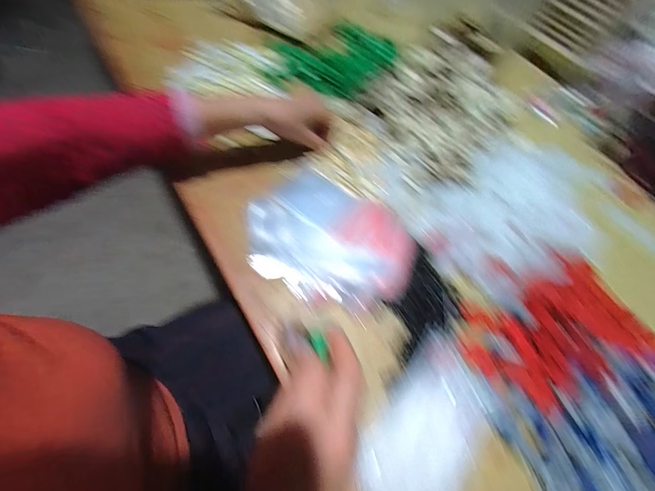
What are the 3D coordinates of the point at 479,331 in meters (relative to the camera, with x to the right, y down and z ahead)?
(0.195, 0.110, 0.366)

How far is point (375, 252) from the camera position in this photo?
38.5 cm

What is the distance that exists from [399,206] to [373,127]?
0.16 m

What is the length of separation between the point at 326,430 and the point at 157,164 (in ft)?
1.23

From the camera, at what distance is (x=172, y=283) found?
3.719 feet

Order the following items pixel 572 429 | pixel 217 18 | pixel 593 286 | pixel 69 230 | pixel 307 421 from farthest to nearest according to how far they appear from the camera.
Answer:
pixel 69 230 → pixel 217 18 → pixel 593 286 → pixel 572 429 → pixel 307 421

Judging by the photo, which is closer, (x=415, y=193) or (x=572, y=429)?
(x=572, y=429)

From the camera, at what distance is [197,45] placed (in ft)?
1.81

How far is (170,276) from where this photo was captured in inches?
44.80

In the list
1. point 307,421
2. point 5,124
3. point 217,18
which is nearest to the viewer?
point 307,421

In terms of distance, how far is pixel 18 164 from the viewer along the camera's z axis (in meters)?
0.29

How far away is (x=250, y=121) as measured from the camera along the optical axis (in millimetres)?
385

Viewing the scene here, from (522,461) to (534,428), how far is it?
3.7 cm

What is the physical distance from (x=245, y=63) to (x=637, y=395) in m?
0.76

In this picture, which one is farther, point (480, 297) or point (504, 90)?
point (504, 90)

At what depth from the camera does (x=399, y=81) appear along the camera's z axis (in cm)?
51.2

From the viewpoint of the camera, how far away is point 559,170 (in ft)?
1.67

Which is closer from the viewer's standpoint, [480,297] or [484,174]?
[480,297]

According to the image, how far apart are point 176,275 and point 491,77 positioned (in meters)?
1.18

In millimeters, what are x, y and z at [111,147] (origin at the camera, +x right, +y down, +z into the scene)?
(-248, -112, 328)

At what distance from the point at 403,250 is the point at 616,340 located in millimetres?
278

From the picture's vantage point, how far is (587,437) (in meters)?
0.30

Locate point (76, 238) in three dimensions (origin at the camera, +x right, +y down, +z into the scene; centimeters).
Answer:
(-91.8, -2.6, 104.7)
